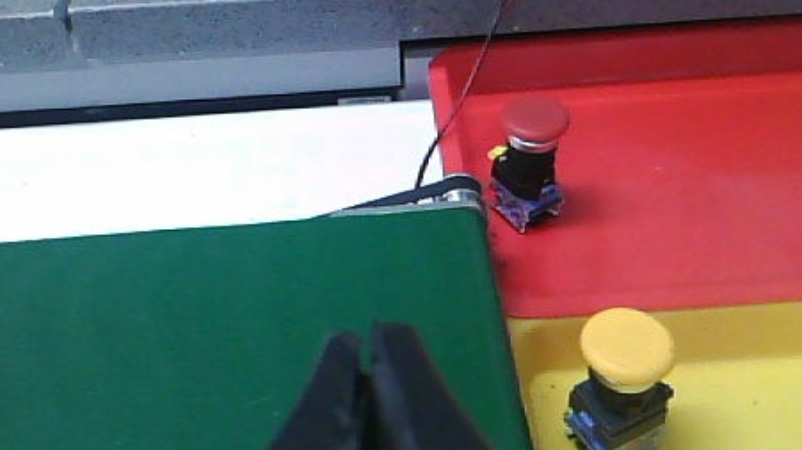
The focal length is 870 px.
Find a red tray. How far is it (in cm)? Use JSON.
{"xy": [747, 162], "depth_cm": 55.4}
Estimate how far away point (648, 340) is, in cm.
36.1
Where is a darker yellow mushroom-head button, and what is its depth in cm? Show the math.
Position in the image: (625, 344)
Endpoints: (595, 315), (659, 379)
Apparent size = √((659 − 595)² + (379 − 315)²) = 91 px
Physical size ≈ 3.6 cm
Distance from the camera = focal length × physical size / apparent size = 870 × 3.6 / 91 = 34.4 cm
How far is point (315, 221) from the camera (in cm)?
44.5
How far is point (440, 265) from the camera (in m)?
0.42
